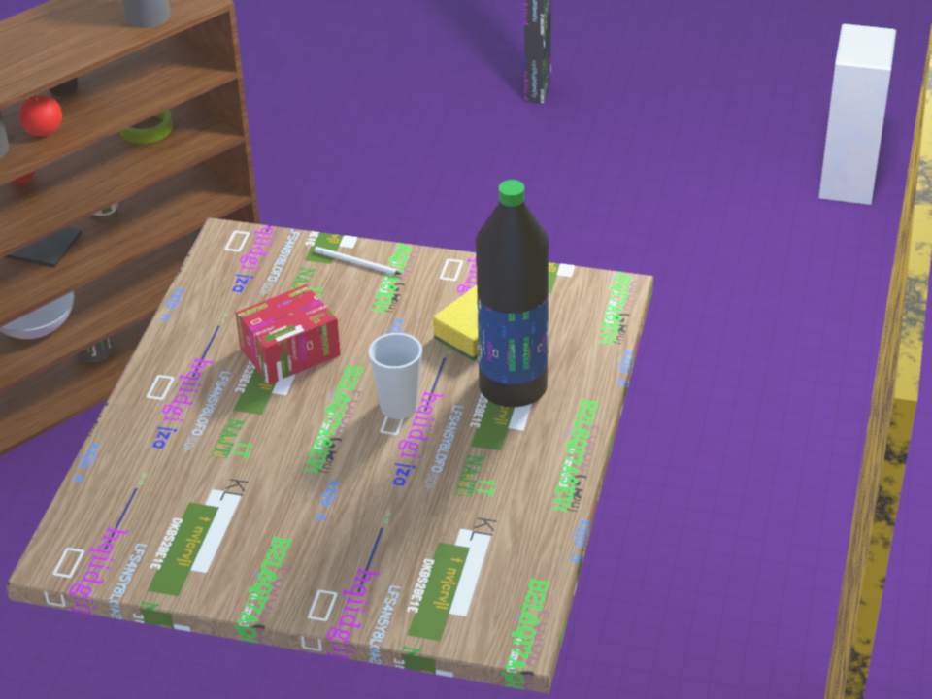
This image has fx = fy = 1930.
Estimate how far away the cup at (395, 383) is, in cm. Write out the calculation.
Actual size ≈ 10.7 cm
Edge pixels: (395, 333), (395, 418)
Size in pixels = 418 − 333 = 85 px
Distance = focal length × actual size ÷ size in pixels = 1930 × 10.7 ÷ 85 = 243.0 cm
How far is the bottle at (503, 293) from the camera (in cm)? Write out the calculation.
Actual size ≈ 8.6 cm
Edge pixels: (477, 293), (548, 293)
Size in pixels = 548 − 477 = 71 px
Distance = focal length × actual size ÷ size in pixels = 1930 × 8.6 ÷ 71 = 233.8 cm
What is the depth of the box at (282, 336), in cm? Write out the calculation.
Actual size ≈ 13.1 cm
Edge pixels: (243, 352), (334, 315)
Size in pixels = √((334 − 243)² + (352 − 315)²) = 98 px
Distance = focal length × actual size ÷ size in pixels = 1930 × 13.1 ÷ 98 = 258.0 cm
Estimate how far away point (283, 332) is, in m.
2.45
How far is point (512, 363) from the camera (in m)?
2.38
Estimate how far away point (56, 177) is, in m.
3.46
